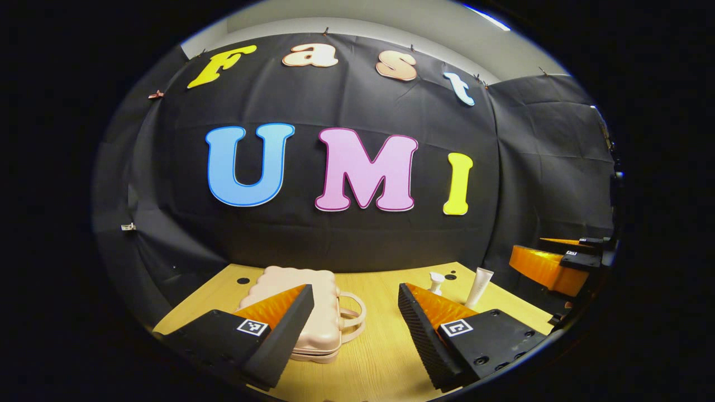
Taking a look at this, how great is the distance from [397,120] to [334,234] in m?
0.553

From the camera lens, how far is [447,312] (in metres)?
0.088

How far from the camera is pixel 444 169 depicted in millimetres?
706

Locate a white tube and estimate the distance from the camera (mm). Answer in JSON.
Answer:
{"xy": [480, 286], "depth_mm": 423}

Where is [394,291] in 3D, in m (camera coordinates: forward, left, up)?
(0.610, -0.124, -0.375)

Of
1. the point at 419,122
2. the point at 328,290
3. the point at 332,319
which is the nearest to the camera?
the point at 332,319

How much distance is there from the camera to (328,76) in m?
0.543

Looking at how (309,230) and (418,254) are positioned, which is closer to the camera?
(309,230)

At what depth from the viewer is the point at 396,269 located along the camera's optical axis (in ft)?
2.508

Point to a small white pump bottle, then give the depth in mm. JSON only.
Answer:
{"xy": [435, 282], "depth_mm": 439}

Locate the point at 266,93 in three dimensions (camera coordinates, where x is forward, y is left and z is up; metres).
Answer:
(0.491, 0.363, 0.483)

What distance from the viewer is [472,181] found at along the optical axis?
760mm

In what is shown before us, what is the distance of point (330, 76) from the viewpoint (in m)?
0.545

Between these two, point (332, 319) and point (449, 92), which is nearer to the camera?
point (332, 319)

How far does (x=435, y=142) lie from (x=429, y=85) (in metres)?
0.353

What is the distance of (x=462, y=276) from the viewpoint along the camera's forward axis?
2.254ft

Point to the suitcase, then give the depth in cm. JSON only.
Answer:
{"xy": [322, 314], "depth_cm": 30.2}

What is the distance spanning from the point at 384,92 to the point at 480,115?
0.601m

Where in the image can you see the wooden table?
(379, 357)

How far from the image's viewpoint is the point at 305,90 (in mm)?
532

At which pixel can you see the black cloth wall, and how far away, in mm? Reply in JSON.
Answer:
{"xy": [346, 240], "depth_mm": 672}

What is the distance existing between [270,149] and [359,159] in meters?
0.311
